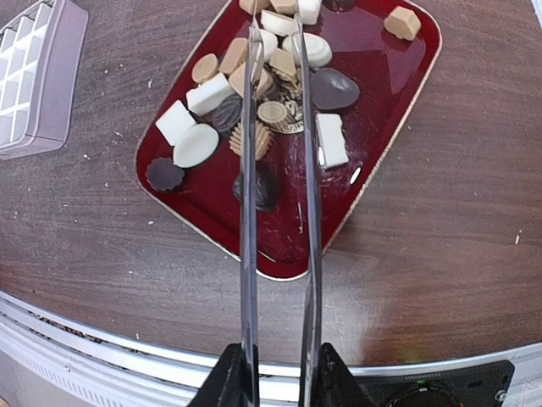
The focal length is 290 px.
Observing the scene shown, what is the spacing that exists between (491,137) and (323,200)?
15.0 centimetres

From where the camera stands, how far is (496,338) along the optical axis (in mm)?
184

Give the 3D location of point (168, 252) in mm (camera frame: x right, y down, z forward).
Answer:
(-92, 44, 233)

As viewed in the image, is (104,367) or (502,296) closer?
(502,296)

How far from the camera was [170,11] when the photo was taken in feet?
0.752

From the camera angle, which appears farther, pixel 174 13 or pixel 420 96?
pixel 174 13

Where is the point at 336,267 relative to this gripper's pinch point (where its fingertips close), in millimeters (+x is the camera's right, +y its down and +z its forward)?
(44, -5, 117)

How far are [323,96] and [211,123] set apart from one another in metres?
0.085

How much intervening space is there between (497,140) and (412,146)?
0.261 feet

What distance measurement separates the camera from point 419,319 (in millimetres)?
198

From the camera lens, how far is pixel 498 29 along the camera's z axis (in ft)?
0.575

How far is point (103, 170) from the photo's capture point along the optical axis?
0.244 meters

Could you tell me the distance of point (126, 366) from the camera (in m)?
0.249

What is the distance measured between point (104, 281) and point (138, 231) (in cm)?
7.3

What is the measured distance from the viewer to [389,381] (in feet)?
0.652

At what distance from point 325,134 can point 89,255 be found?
0.838 ft

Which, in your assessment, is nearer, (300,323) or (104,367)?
(300,323)

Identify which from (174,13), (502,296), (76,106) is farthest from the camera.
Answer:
(76,106)

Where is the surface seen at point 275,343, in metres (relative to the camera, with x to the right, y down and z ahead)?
(0.000, 0.118, 0.219)

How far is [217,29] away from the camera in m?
0.203

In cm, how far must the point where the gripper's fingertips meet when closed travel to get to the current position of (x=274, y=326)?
13.5

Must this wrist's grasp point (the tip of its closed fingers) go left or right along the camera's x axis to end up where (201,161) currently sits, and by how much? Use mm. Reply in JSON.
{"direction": "left", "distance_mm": 59}

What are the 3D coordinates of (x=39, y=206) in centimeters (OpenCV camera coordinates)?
(-28.5, 0.7, 26.6)

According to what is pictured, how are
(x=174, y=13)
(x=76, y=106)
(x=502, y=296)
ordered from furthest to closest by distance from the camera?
1. (x=76, y=106)
2. (x=174, y=13)
3. (x=502, y=296)

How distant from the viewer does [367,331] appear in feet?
0.674

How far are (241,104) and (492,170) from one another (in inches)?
8.03

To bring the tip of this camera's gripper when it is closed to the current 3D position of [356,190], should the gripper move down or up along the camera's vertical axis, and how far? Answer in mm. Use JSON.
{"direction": "up", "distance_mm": 62}
